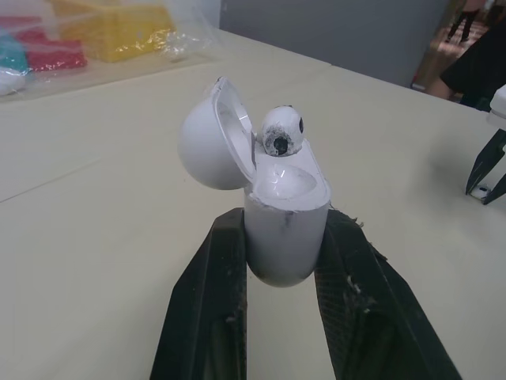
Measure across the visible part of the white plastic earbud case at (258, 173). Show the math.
Physical size ≈ 4.8 cm
Endpoints: (208, 96), (316, 261)
Size in pixels = √((316 − 208)² + (261 − 96)²) = 197 px
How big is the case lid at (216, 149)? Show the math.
Physical size ≈ 2.5 cm
Endpoints: (213, 87), (218, 189)
Size in pixels = √((218 − 213)² + (189 − 87)²) = 102 px
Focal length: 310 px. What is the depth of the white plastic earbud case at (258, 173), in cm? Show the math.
Depth = focal length × physical size / size in pixels = 310 × 4.8 / 197 = 7.6 cm
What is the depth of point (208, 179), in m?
0.07
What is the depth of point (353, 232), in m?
0.07
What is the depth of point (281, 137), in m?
0.08
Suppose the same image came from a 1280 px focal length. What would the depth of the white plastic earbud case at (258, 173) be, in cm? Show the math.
Depth = focal length × physical size / size in pixels = 1280 × 4.8 / 197 = 31.2 cm
